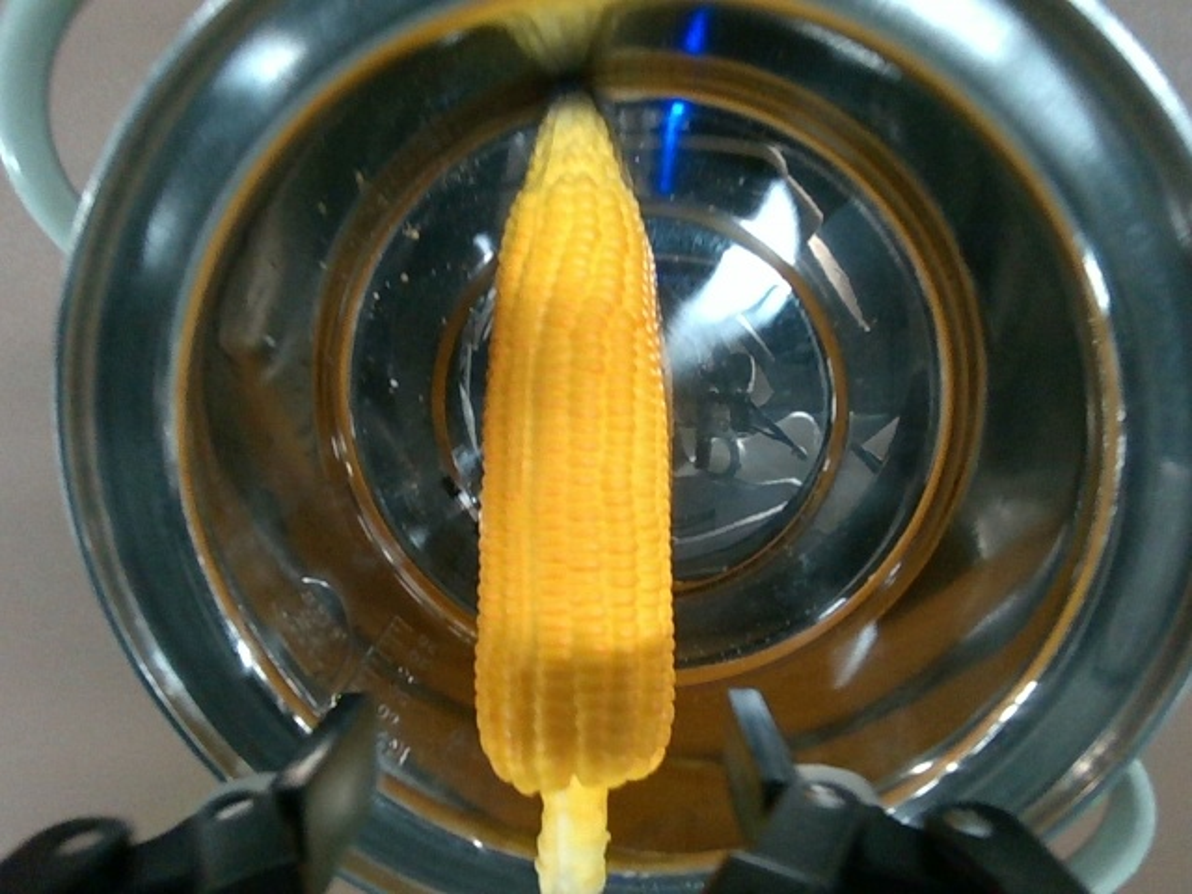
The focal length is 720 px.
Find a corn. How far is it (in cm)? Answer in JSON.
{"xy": [574, 466], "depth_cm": 17.4}
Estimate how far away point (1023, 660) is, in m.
0.186
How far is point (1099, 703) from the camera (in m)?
0.165
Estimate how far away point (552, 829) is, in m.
0.183
